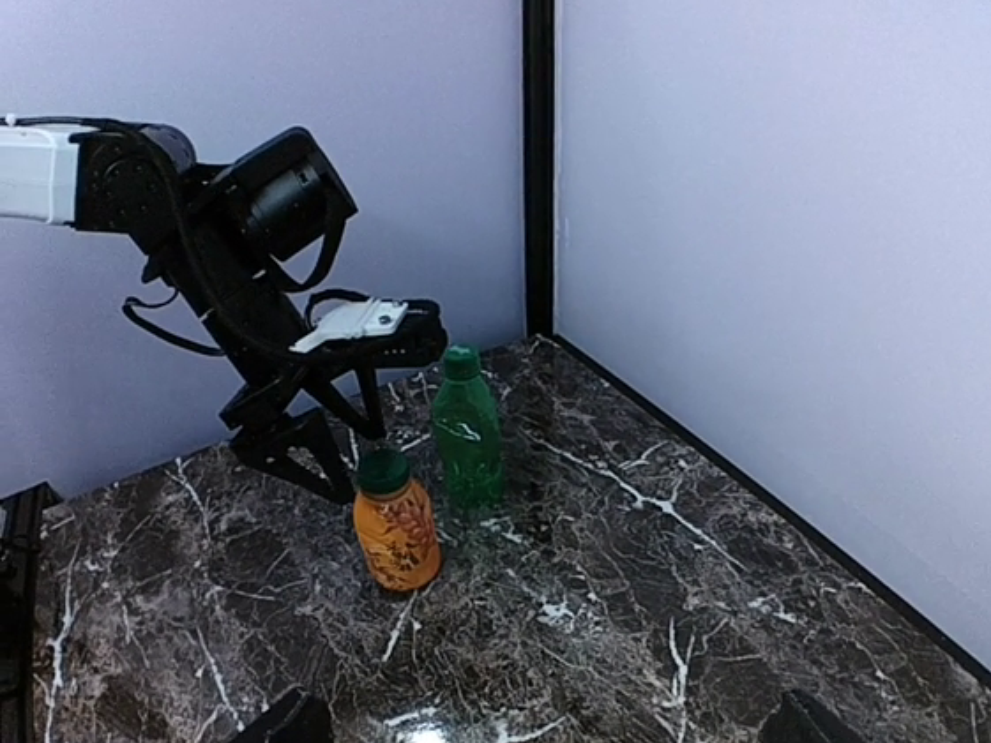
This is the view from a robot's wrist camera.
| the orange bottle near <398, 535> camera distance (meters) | 0.45 |
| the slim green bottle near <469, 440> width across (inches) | 2 |
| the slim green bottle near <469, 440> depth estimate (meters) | 0.52 |
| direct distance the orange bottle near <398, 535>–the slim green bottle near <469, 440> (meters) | 0.11 |
